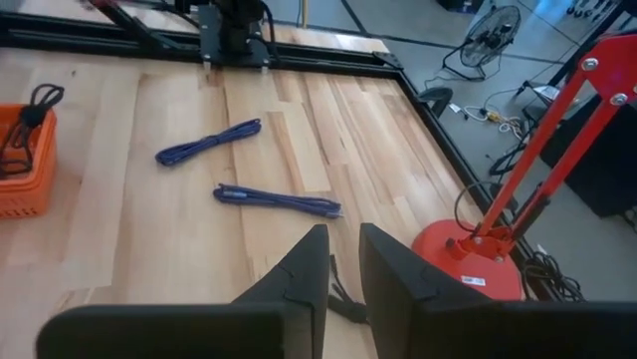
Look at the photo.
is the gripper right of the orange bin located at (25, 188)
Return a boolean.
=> True
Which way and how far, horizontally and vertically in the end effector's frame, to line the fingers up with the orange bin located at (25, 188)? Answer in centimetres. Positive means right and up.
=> [-28.5, -5.6]
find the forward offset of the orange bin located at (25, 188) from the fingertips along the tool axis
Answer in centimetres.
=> 18.4
